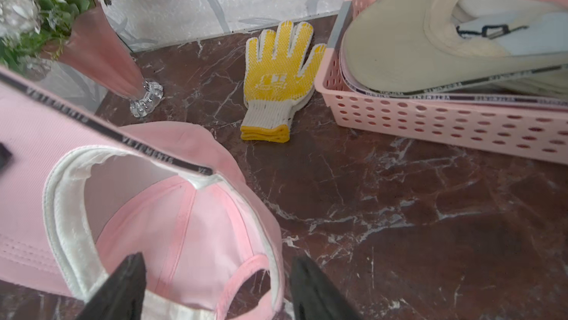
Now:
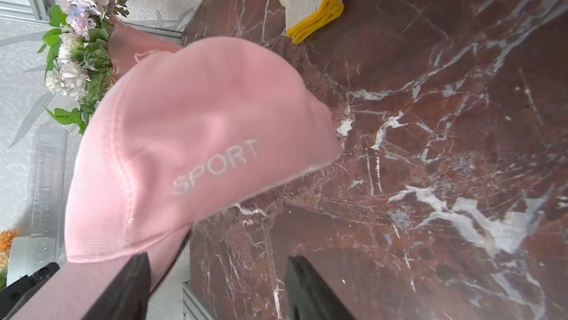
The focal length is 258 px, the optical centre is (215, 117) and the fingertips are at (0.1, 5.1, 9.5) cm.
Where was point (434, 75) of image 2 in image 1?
[327, 223]
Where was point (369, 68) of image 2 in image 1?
[288, 192]
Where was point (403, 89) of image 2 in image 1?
[305, 221]
